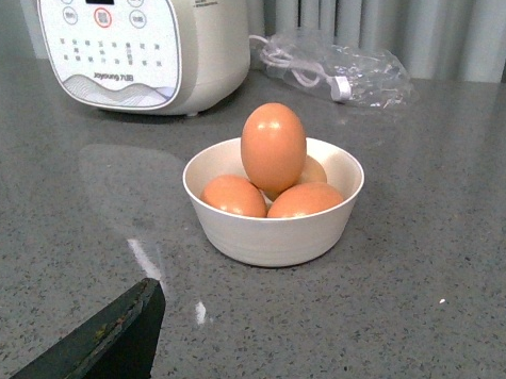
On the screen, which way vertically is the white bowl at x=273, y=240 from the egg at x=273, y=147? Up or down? Down
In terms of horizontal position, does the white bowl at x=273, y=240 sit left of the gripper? Yes
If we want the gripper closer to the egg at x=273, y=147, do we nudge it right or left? Left
